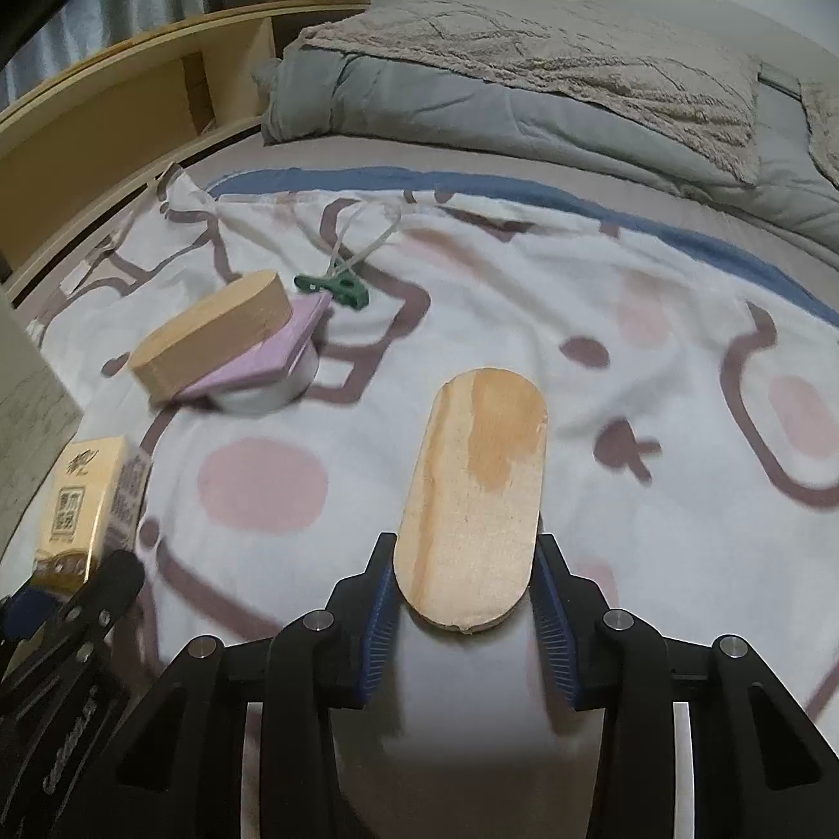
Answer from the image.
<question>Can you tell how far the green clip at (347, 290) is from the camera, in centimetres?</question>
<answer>It's roughly 20 cm from the lens.</answer>
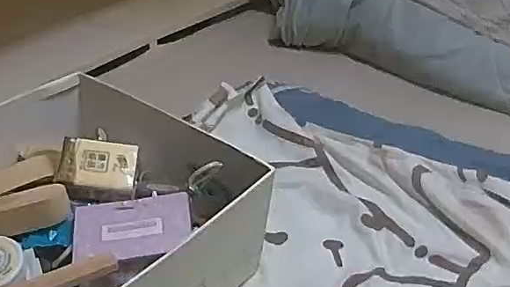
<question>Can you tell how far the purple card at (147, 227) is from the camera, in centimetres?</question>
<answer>It's roughly 42 cm from the lens.</answer>
